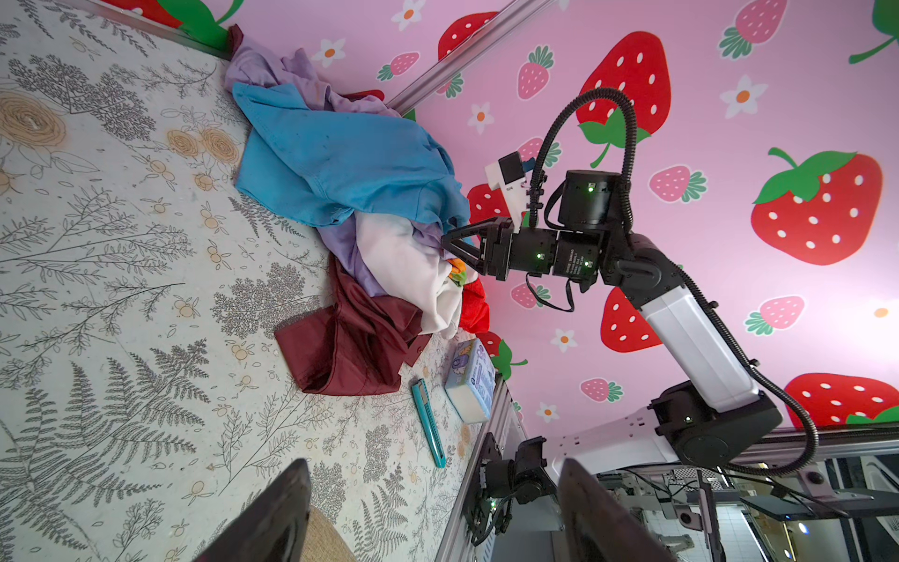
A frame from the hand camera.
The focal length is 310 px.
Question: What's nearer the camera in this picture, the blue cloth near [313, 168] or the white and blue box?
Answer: The blue cloth.

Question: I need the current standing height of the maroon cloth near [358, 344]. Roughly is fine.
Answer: Approx. 8 centimeters.

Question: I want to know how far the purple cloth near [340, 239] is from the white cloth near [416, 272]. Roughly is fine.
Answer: Approx. 12 centimeters.

